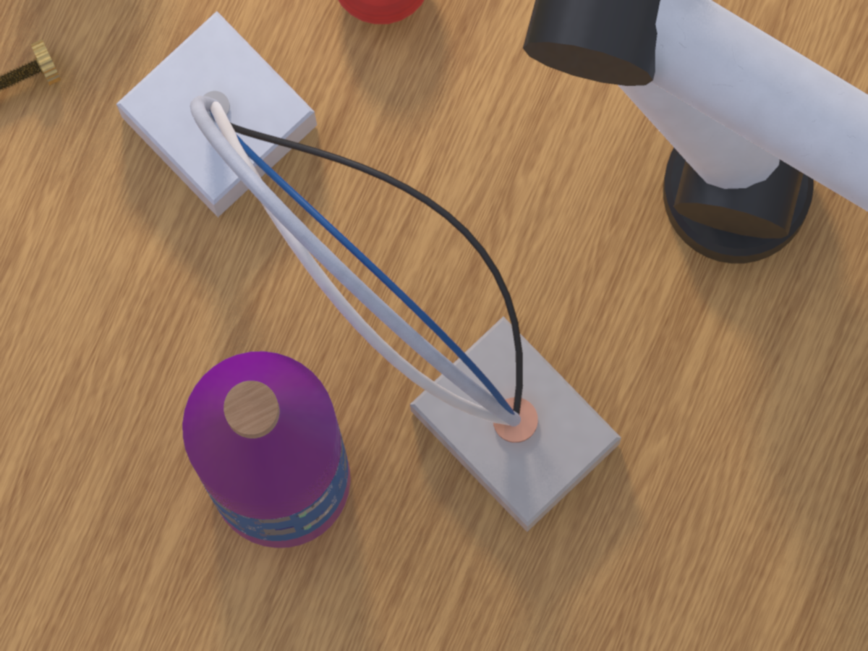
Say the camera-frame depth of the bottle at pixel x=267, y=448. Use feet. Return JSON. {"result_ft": 7.3}
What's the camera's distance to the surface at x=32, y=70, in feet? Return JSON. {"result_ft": 8.3}
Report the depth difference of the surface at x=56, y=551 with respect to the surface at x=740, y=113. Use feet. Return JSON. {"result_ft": 1.2}
